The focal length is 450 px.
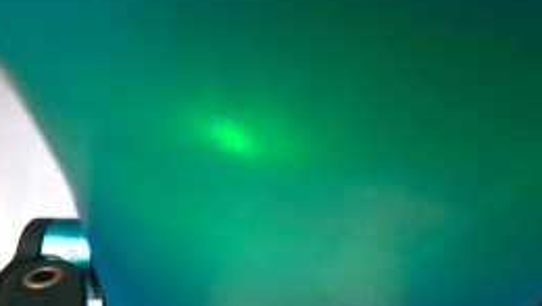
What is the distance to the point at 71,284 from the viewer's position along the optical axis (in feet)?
0.23

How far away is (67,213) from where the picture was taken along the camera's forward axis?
25.1cm

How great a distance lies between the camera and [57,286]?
0.07m

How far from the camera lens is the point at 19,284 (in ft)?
0.23
